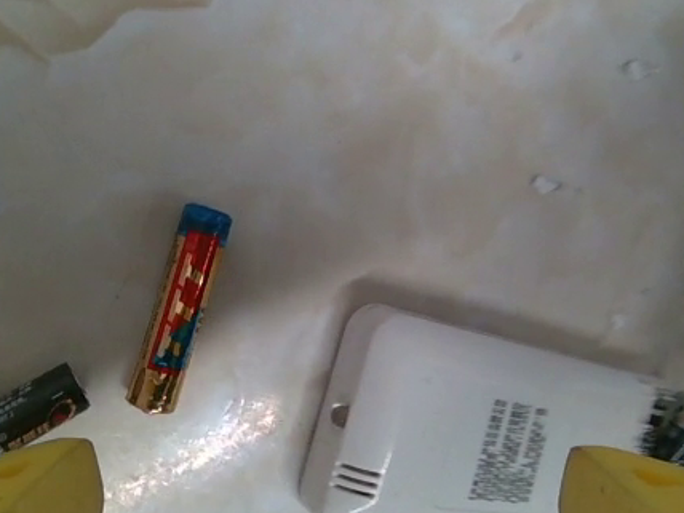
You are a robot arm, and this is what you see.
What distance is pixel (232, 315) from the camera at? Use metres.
0.139 m.

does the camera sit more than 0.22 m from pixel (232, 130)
No.

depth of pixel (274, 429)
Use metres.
0.147 m.

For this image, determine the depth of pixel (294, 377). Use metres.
0.148 m.

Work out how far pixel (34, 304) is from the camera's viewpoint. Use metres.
0.120 m.

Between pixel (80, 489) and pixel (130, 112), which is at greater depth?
Pixel (130, 112).

